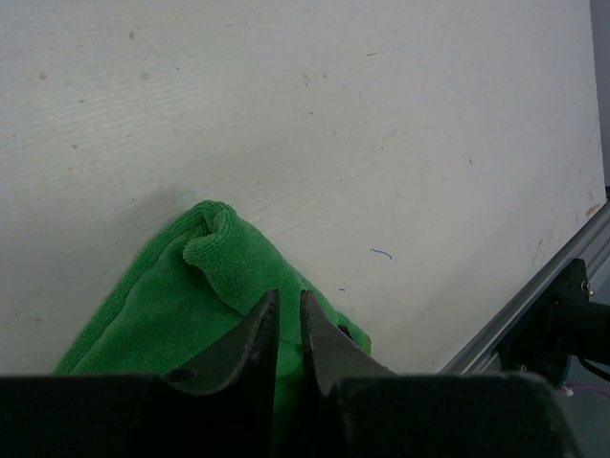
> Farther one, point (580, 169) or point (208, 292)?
point (580, 169)
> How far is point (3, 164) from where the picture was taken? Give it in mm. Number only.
157
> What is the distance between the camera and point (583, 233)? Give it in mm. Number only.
490
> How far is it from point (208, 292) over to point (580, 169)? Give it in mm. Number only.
505
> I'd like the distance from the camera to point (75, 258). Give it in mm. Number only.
173
